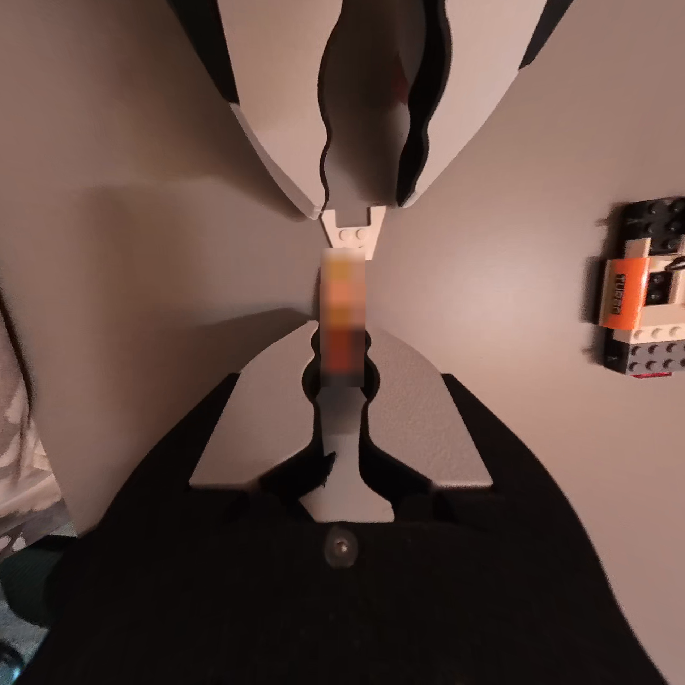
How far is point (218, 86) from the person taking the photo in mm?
72

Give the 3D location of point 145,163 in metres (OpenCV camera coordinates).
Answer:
(-0.092, -0.084, 0.136)

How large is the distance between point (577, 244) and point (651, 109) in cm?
6.0

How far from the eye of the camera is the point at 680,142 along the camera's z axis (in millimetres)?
131

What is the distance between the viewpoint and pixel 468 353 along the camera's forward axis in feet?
0.52

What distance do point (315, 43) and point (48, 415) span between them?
0.736ft

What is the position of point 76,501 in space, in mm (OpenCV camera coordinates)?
(-168, 101, 184)

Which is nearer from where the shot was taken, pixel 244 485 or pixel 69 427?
pixel 244 485

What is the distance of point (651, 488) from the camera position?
17.6cm

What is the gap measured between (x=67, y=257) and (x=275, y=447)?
0.526ft

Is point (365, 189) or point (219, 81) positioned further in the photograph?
point (365, 189)

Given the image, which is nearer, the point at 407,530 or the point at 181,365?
the point at 407,530

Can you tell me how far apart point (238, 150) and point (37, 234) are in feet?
0.36

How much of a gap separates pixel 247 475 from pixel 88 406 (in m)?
0.16

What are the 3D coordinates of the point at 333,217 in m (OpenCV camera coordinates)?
(-0.004, -0.060, 0.140)

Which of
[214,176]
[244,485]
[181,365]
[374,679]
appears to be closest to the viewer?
[374,679]

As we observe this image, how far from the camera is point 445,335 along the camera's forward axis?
15.5 centimetres

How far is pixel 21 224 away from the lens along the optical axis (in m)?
0.14

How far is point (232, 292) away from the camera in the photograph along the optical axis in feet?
0.50

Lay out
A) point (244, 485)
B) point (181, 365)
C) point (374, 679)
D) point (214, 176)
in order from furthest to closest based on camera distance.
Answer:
point (181, 365) > point (214, 176) > point (244, 485) > point (374, 679)

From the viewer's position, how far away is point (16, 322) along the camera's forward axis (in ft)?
0.51

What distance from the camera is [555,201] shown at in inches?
5.42
